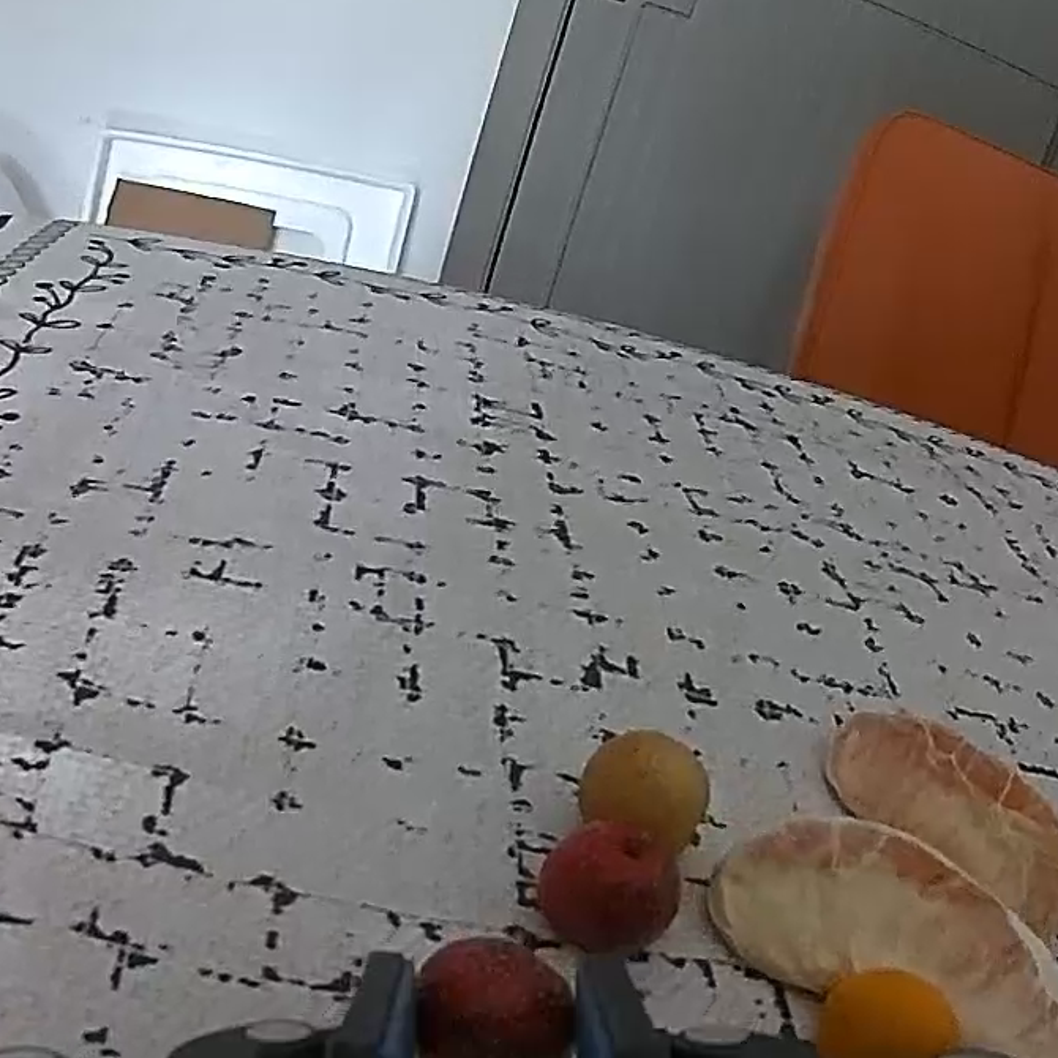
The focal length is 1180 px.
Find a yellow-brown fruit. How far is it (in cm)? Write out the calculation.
Position in the image: (645, 776)
Edges: (586, 765), (707, 806)
Size in the image = sqrt((707 - 586)**2 + (806 - 765)**2) = 128 px
Real size ~ 2.4 cm
Depth = focal length * real size / size in the image = 1180 * 2.4 / 128 = 22.1 cm
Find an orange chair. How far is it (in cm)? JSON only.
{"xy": [1036, 330], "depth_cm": 81.5}
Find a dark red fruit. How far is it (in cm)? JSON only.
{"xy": [495, 1017], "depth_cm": 13.9}
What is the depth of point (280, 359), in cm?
38.5
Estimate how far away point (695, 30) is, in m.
1.463
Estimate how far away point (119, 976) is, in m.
0.171
